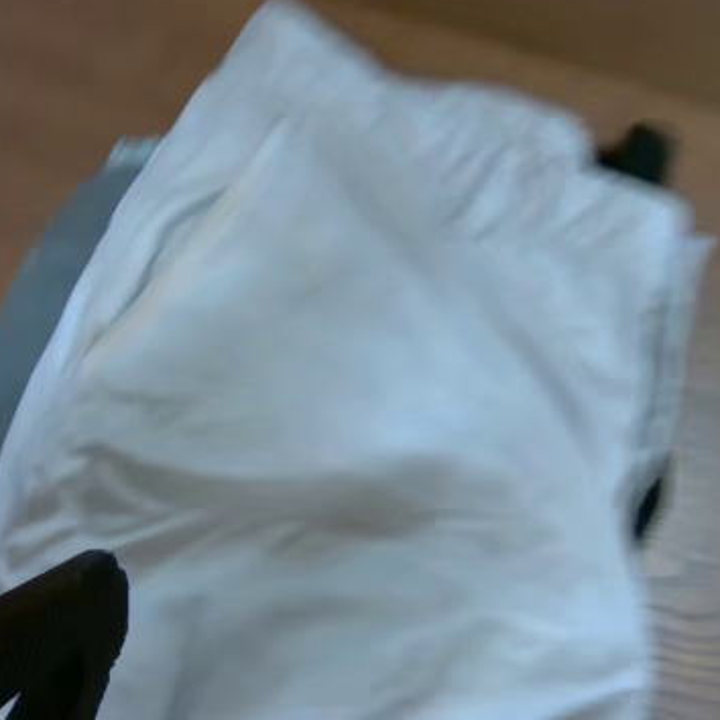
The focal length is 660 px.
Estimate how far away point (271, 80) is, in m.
0.300
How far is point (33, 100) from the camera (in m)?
0.370
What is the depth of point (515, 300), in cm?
28.3
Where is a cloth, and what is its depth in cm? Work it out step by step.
Location: (346, 411)
Edges: (67, 305), (627, 536)
Apparent size = sqrt((627 - 67)**2 + (536 - 305)**2) = 606 px
Real size ~ 25.2 cm
Depth = focal length * real size / apparent size = 660 * 25.2 / 606 = 27.4 cm
